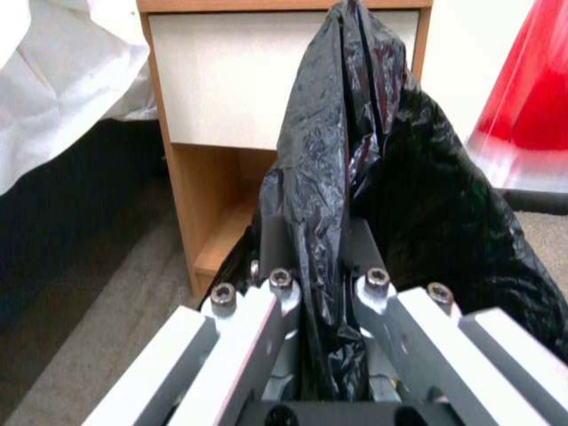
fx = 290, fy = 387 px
Along the camera's viewing axis, the black liner bag at x=332, y=194 is 11 cm out.
In the real scene, the spot at x=127, y=216 and the black liner bag at x=332, y=194 are separated by 86 cm, point to point.
The spot at x=127, y=216 is farther from the camera than the spot at x=160, y=284 by 17 cm.
Looking through the camera, the spot at x=38, y=99 is about 28 cm away.
Along the camera's viewing axis, the spot at x=260, y=337 is 8 cm out.
The spot at x=141, y=323 lies at roughly 59 cm from the camera.
